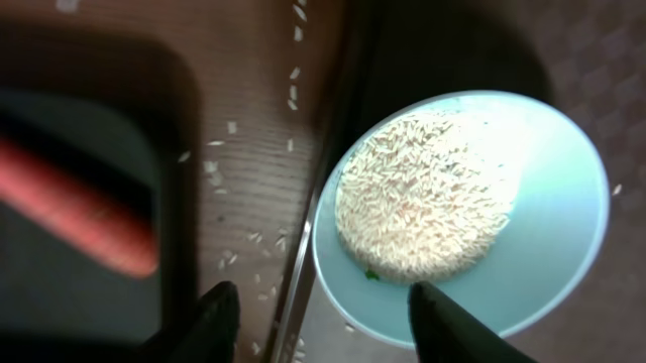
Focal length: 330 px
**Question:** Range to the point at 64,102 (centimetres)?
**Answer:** Approx. 16cm.

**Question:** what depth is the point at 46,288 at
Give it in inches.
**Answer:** Approx. 8in.

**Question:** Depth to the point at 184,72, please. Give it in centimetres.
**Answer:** Approx. 16cm.

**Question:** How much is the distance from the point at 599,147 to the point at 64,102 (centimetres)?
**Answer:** Approx. 27cm.

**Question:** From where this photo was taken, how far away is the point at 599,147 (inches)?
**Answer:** Approx. 7in.

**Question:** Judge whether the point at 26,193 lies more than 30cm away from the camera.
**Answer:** No.

